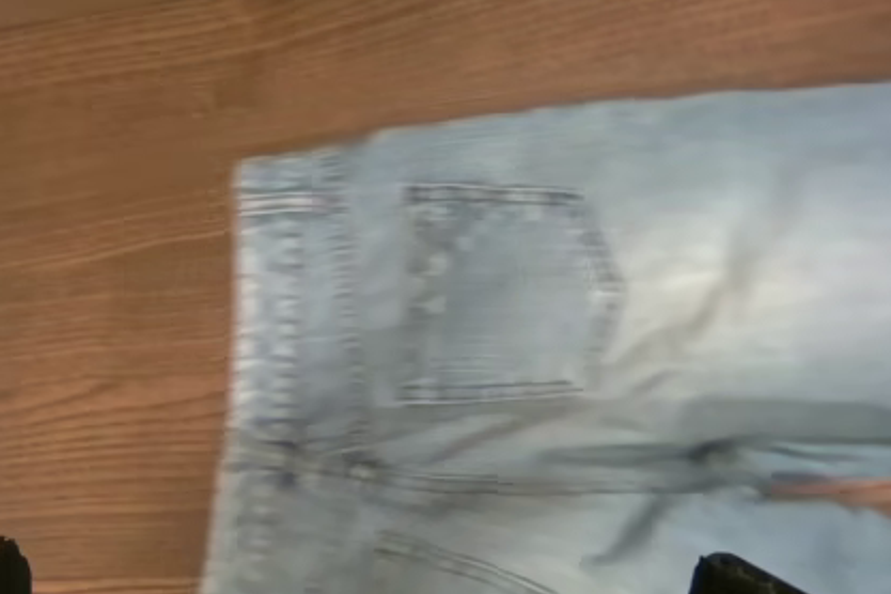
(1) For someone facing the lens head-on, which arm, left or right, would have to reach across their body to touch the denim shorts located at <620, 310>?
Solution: Right.
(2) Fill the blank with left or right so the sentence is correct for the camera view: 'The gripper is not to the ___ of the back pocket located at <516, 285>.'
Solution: Right.
